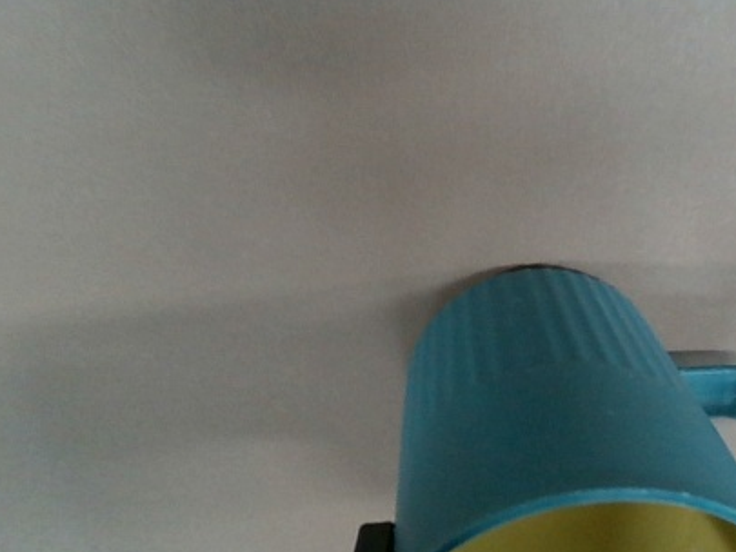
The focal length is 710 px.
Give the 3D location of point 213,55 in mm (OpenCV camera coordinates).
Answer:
(-37, -54, 179)

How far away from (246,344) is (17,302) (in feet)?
0.221

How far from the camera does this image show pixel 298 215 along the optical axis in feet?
0.638

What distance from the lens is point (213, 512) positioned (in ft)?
0.806

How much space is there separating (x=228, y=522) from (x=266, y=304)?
0.291ft

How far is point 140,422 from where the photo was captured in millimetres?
232

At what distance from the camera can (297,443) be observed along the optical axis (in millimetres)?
229

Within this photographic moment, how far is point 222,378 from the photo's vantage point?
0.724ft

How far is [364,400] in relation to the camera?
0.218 m

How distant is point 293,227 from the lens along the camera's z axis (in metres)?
0.196

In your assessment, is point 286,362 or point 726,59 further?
point 286,362

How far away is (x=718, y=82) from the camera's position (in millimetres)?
166

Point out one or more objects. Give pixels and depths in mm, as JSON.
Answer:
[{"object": "cup", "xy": [573, 433], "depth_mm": 131}]

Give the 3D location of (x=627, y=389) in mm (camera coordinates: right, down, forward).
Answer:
(55, 24, 144)

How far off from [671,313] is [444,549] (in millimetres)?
109

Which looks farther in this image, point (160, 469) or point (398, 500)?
point (160, 469)

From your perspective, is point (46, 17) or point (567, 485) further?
point (46, 17)

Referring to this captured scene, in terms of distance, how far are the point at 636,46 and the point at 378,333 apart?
0.104m
